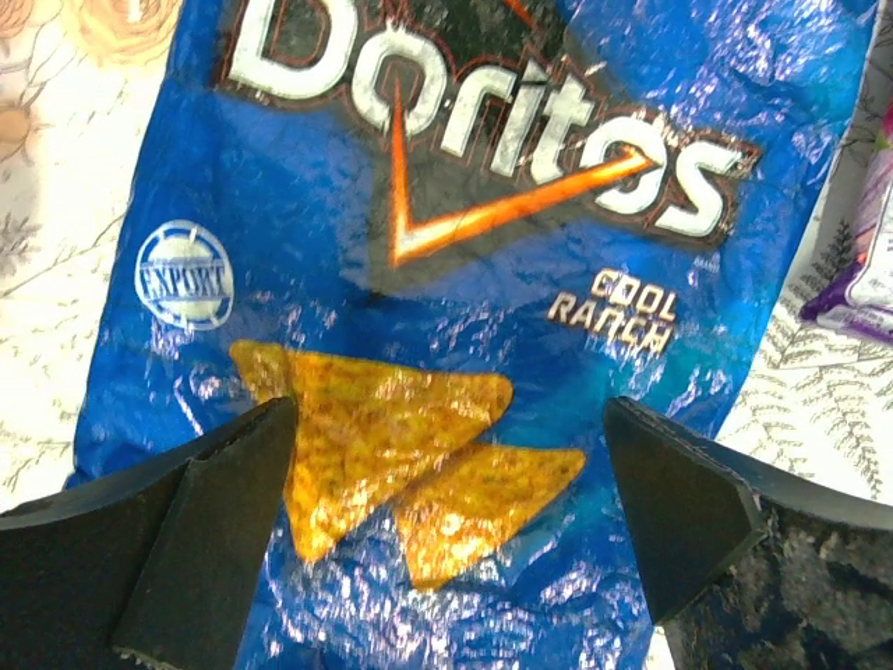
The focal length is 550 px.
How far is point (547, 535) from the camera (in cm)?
15.1
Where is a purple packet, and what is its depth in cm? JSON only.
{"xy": [854, 306], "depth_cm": 14.1}
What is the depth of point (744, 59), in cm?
13.5
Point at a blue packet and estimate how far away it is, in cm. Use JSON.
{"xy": [448, 222], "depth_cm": 13.7}
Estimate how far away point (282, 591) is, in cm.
15.2
